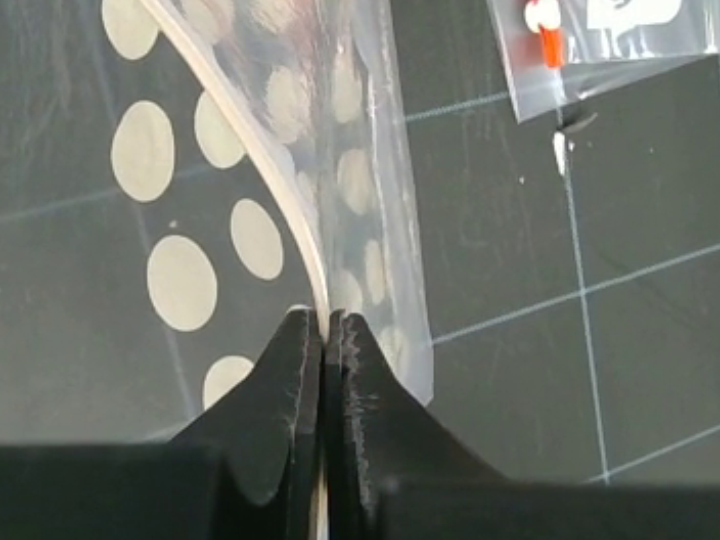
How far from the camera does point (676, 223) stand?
0.43m

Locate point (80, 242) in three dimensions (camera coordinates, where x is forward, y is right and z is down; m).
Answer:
(0.325, -0.115, -0.012)

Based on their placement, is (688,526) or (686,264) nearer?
(688,526)

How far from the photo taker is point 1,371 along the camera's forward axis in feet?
1.06

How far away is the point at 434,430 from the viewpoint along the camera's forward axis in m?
0.09

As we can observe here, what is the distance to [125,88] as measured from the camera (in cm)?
31.7

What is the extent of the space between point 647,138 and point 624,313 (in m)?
0.09

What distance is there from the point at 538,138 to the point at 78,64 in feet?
0.71

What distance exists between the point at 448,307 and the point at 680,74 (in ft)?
0.57

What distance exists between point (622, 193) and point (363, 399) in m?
0.35

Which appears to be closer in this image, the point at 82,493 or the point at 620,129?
the point at 82,493

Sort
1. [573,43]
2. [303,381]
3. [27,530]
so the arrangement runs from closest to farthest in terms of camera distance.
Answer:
1. [27,530]
2. [303,381]
3. [573,43]

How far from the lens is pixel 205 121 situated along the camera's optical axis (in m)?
0.33

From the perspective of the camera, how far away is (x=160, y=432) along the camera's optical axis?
13.93 inches

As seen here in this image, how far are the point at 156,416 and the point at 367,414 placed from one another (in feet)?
0.91

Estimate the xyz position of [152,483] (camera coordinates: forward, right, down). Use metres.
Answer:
(0.034, -0.009, 0.009)

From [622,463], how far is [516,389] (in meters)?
0.09

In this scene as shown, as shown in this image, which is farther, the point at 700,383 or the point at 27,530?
the point at 700,383

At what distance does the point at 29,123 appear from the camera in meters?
0.31

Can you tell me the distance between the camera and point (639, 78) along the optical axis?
1.331 ft

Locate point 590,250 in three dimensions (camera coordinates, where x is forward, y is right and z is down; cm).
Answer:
(41.6, 11.8, -1.0)

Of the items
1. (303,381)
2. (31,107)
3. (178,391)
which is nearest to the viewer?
(303,381)

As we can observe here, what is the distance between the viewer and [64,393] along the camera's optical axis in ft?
1.10
